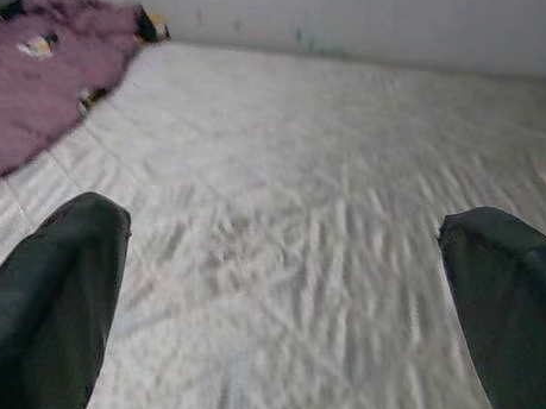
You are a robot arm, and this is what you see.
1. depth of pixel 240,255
That's 26.6 inches.
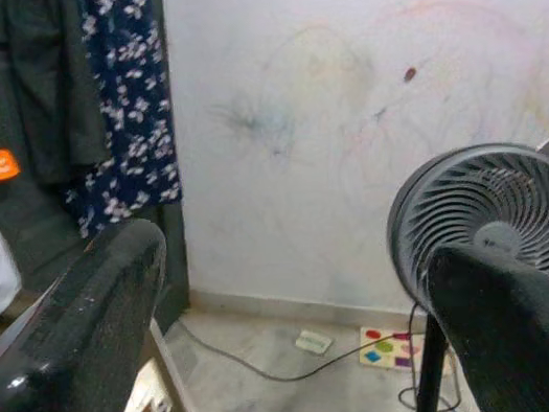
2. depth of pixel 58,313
That's 2.4 inches.
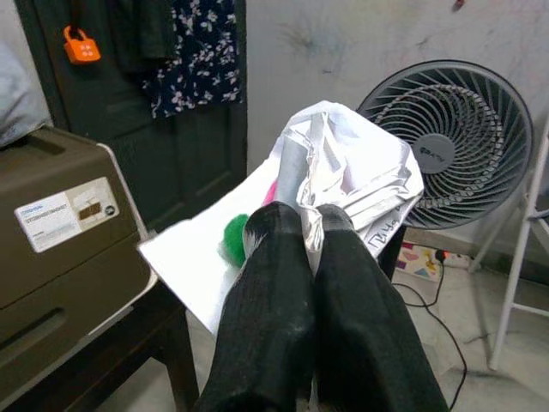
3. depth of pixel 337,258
That's 2.7 inches.
